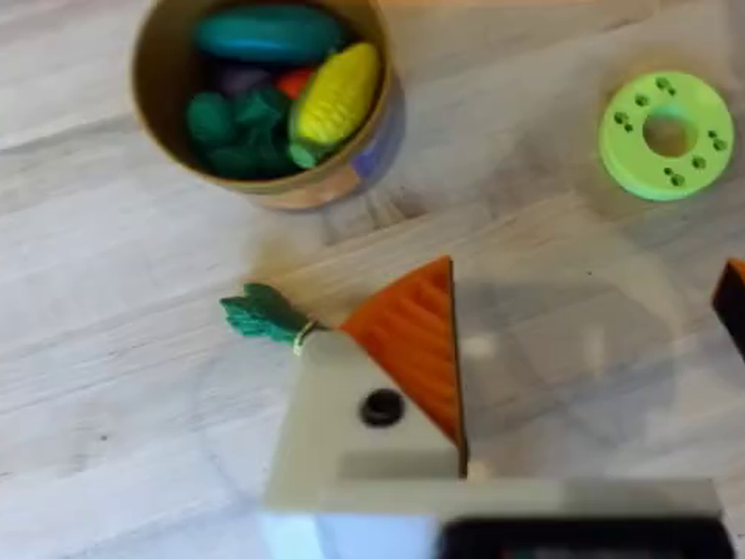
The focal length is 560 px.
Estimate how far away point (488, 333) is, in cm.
39.0
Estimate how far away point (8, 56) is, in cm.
43.5
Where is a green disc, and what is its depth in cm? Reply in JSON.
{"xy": [669, 98], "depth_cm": 41.3}
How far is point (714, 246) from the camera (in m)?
0.405
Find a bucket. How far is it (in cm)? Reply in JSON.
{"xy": [166, 62], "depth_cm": 35.3}
